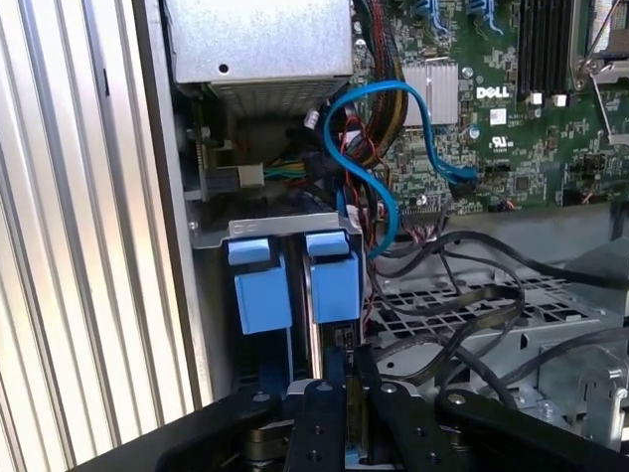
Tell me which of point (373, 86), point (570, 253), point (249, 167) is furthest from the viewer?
point (570, 253)

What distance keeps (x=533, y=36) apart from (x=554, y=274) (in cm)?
18.1

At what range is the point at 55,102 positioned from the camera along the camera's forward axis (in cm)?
26.9

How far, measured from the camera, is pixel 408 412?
0.095 metres

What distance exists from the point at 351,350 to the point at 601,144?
292 millimetres

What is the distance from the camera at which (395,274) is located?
1.065ft

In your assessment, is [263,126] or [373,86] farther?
[263,126]

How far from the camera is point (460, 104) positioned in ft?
0.973

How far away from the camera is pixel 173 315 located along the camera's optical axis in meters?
0.308

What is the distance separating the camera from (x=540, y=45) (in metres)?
0.294

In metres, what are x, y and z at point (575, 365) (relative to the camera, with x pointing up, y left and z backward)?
(-0.075, -0.151, -0.224)

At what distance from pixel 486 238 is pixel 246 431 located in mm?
289

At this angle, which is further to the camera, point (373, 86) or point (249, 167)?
point (249, 167)

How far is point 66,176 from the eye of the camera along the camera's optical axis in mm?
278

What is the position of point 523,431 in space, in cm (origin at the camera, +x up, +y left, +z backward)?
(-4.4, -4.7, -8.7)

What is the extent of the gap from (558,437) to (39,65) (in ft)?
1.110

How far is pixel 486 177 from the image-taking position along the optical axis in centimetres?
31.2

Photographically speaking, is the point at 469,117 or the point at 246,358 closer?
the point at 246,358

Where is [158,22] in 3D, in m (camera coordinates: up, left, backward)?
(0.068, 0.050, -0.125)

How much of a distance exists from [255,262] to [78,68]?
0.704ft

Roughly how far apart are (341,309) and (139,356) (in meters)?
0.217

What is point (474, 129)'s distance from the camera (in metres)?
0.298

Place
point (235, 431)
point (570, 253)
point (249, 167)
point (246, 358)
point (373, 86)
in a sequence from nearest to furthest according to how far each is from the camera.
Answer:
point (235, 431) → point (373, 86) → point (249, 167) → point (246, 358) → point (570, 253)
